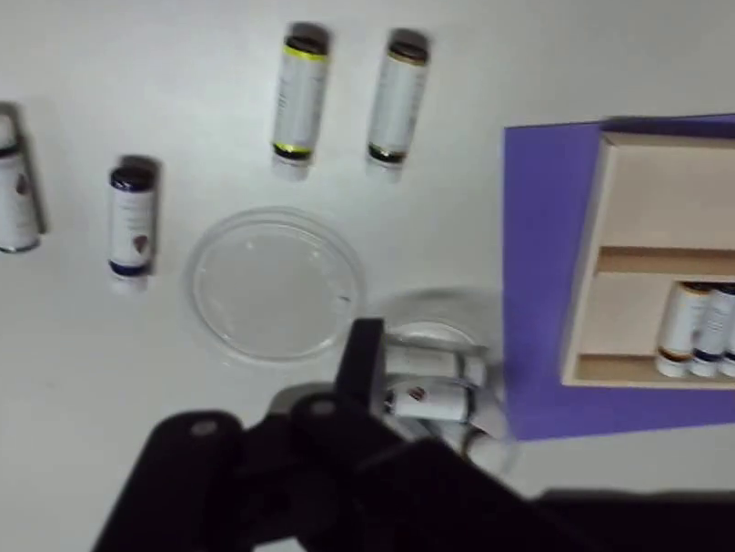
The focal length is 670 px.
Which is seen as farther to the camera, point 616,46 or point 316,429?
point 616,46

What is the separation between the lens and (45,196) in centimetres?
42.9

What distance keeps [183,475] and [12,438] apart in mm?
498

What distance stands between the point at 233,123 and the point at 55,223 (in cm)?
13.1

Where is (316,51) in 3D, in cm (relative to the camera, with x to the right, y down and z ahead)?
(-2.7, -12.1, 36.4)

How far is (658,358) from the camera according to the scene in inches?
18.64

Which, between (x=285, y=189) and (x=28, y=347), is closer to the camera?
(x=285, y=189)

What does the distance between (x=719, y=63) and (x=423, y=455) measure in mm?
384

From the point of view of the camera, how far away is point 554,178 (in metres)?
0.420

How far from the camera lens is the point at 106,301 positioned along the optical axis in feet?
1.533

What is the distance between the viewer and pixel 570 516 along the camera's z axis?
0.085 metres

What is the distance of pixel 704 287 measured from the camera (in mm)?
436

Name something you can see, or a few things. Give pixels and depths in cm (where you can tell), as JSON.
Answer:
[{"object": "white-capped vial", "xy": [8, 192], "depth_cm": 40.2}, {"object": "clear lid", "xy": [271, 291]}]

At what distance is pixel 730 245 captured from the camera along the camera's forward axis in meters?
0.438

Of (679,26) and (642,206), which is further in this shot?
(642,206)

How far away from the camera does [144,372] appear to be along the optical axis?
0.497 meters

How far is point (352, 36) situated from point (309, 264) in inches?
5.88

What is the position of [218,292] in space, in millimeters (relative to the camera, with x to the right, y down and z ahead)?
(-99, 11, 463)
